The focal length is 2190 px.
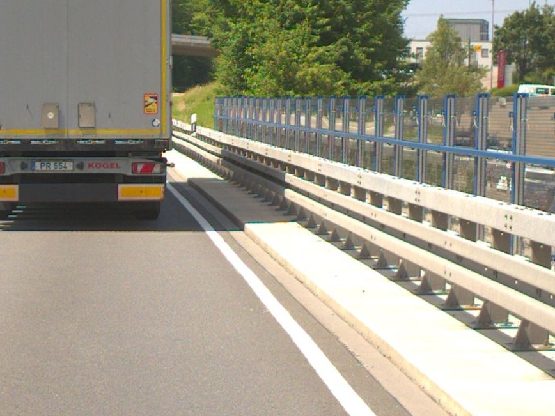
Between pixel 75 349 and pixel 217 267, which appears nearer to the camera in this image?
pixel 75 349

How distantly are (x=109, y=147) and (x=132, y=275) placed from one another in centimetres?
1001

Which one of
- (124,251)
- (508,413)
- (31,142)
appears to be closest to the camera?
(508,413)

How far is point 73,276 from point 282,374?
6.88m

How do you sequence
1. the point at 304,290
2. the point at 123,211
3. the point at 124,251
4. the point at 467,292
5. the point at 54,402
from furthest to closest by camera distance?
the point at 123,211, the point at 124,251, the point at 304,290, the point at 467,292, the point at 54,402

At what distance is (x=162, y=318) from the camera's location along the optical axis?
1628 centimetres

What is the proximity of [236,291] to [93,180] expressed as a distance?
10845mm

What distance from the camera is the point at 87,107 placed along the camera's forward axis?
1028 inches

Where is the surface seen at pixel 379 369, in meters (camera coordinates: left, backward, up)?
(-0.60, -13.16, -0.95)

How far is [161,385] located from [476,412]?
2.23m

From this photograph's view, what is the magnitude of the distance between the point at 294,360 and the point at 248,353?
0.52 m

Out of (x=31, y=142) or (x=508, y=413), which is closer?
(x=508, y=413)

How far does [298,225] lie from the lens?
25.9 meters

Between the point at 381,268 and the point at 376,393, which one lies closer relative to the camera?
the point at 376,393

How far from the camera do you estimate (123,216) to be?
2925 cm

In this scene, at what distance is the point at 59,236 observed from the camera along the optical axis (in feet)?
84.8

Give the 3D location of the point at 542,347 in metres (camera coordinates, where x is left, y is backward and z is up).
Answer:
(-1.58, -13.20, -0.83)

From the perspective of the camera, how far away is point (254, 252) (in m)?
23.0

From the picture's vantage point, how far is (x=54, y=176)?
1075 inches

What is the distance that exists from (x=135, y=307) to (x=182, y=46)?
9.58 metres

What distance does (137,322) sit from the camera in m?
15.9

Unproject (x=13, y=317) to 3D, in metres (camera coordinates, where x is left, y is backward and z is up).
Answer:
(1.95, -16.12, -0.80)

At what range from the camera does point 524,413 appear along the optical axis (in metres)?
10.8
